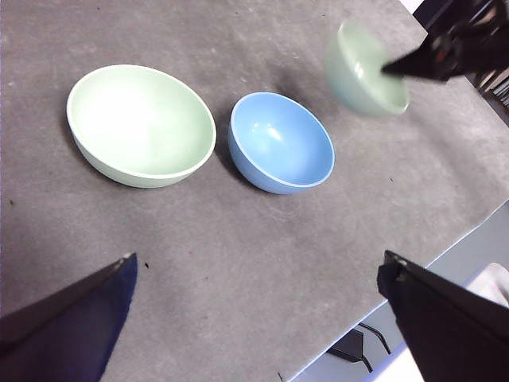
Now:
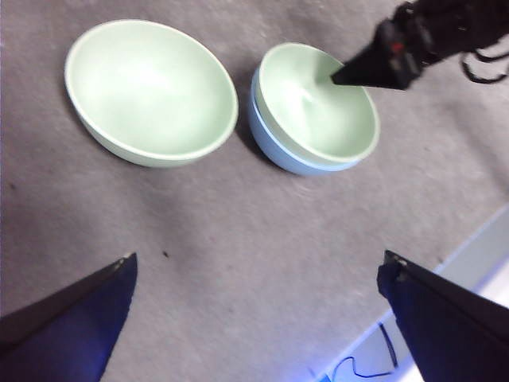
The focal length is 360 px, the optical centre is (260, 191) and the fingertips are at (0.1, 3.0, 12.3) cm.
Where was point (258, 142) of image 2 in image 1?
[235, 168]
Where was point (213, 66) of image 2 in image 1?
[196, 103]
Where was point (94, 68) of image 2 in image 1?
[91, 103]
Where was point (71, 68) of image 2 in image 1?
[71, 102]
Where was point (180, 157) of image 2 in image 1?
[165, 176]
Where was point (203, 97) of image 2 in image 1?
[187, 129]
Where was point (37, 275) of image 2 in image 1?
[29, 281]
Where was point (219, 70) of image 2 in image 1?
[201, 106]
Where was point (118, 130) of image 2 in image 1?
[109, 155]
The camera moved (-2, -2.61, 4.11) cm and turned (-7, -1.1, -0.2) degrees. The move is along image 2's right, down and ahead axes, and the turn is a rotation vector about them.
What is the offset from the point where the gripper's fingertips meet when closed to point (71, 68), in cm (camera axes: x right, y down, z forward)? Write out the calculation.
In image 1: (71, 102)
Lens distortion: small
Without the rotation = (71, 102) rotated by (7, 1.1, 0.2) degrees = (73, 54)
Disparity in y = 54 - 68 = -14 px
Pixels from centre = 54 - 191 = -137 px
Depth = (focal length · move down - pixels from centre · move ahead) / disparity = (360 · (-2.61) - (-137) · 4.11) / (-14) = (-939.6 - (-563.07)) / (-14) = -376.53 / (-14) = 26.9 cm
Right of the camera ≈ -14.0 cm
Down from the camera ≈ -9.1 cm
Offset = (right, down, depth) - fingertips = (-14.0, -9.1, 26.9) - (0.1, 3.0, 12.3) = (-14.1, -12.1, 14.6) cm
Between the fingers? no
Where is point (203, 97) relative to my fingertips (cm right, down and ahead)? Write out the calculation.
In image 1: (187, 129)
Lens distortion: small
Without the rotation = (187, 129) rotated by (7, 1.1, 0.2) degrees = (192, 83)
Disparity in y = 83 - 97 = -14 px
Pixels from centre = 83 - 191 = -108 px
Depth = (focal length · move down - pixels from centre · move ahead) / disparity = (360 · (-2.61) - (-108) · 4.11) / (-14) = (-939.6 - (-443.88)) / (-14) = -495.72 / (-14) = 35.4 cm
Right of the camera = (x - centre x) · depth / focal length = (203 - 260) · 35.4 / 360 = -5.6 cm
Down from the camera = (y - centre y) · depth / focal length = (97 - 191) · 35.4 / 360 = -9.2 cm
Offset = (right, down, depth) - fingertips = (-5.6, -9.2, 35.4) - (0.1, 3.0, 12.3) = (-5.7, -12.2, 23.1) cm
Between the fingers? no
